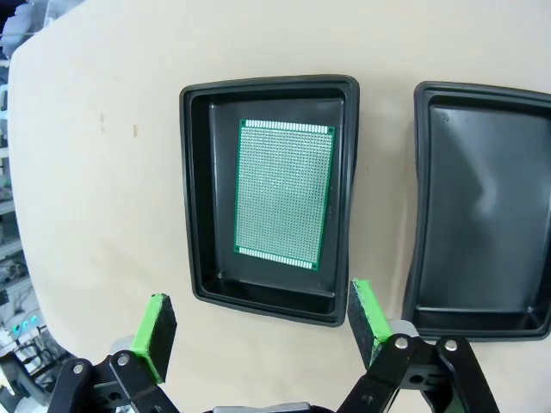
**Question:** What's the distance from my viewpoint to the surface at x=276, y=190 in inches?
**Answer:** 10.0 inches

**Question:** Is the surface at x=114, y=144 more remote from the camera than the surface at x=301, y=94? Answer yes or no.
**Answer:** Yes

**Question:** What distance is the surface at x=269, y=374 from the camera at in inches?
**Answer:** 12.2 inches

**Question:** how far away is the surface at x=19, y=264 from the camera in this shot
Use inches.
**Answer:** 67.1 inches

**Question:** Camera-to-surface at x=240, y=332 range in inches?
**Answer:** 12.1 inches

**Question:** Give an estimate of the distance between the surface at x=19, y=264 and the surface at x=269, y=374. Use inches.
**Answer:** 92.1 inches

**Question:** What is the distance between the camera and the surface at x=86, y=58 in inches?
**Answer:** 11.6 inches

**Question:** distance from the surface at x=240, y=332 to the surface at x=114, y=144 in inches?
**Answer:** 9.6 inches

